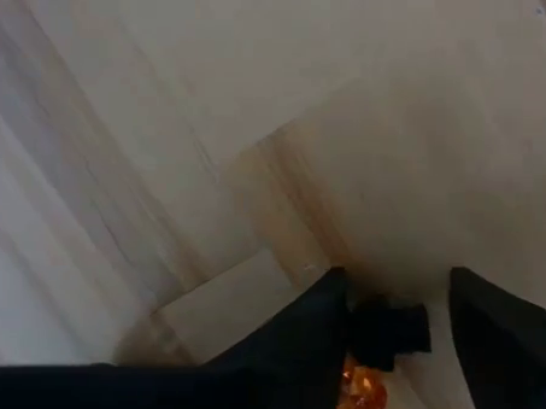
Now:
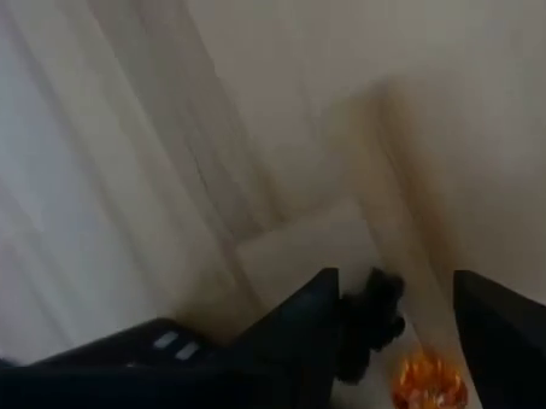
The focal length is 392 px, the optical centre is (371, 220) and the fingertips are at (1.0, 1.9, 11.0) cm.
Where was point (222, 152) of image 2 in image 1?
[134, 217]
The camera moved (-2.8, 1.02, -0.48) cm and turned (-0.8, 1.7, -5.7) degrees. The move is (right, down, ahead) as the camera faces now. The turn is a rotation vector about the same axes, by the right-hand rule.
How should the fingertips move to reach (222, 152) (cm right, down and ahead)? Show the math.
In image 1: (134, 217)
Lens distortion: small
Corrected for the turn = (134, 217) rotated by (0.8, -1.7, 5.7) degrees = (119, 187)
Parallax in x = 119 - 222 = -103 px
Pixels from centre = 119 - 371 = -252 px
Depth = (focal length * move right - pixels from centre * move ahead) / parallax = (392 * (-2.8) - (-252) * (-0.48)) / (-103) = (-1097.6 - 120.96) / (-103) = -1218.56 / (-103) = 11.8 cm
Right of the camera = (x - centre x) * depth / focal length = (222 - 371) * 11.8 / 392 = -4.5 cm
Down from the camera = (y - centre y) * depth / focal length = (152 - 220) * 11.8 / 392 = -2.0 cm
From the fingertips = (right, down, depth) - fingertips = (-4.5, -2.0, 11.8) - (1.0, 1.9, 11.0) = (-5.5, -3.9, 0.8) cm
Is that point where the fingertips would close? no
